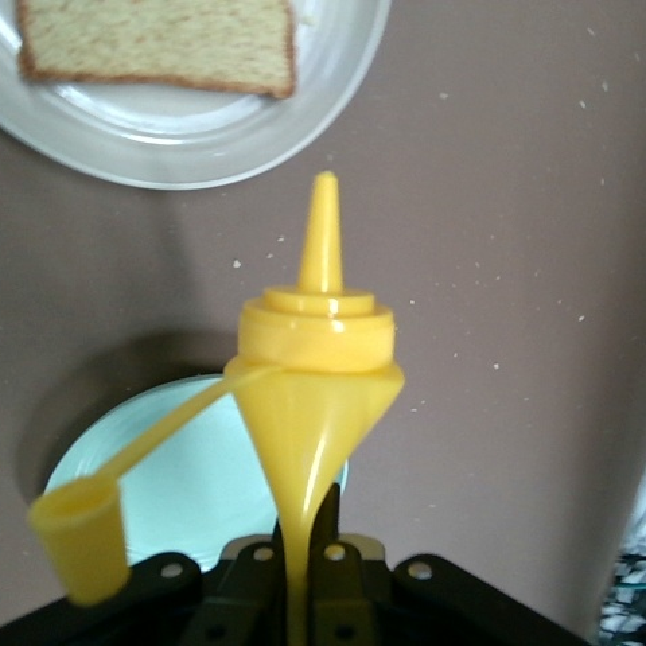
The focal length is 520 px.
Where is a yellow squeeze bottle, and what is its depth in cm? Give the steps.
Pixel: (326, 333)
Edge pixels: (247, 424), (400, 388)
Size in pixels = √((400 - 247)² + (424 - 388)²) = 157 px
Physical size ≈ 3.7 cm
Distance from the camera = focal length × physical size / size in pixels = 520 × 3.7 / 157 = 12.3 cm
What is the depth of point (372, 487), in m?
0.448
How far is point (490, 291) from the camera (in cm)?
39.4
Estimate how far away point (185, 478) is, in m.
0.357
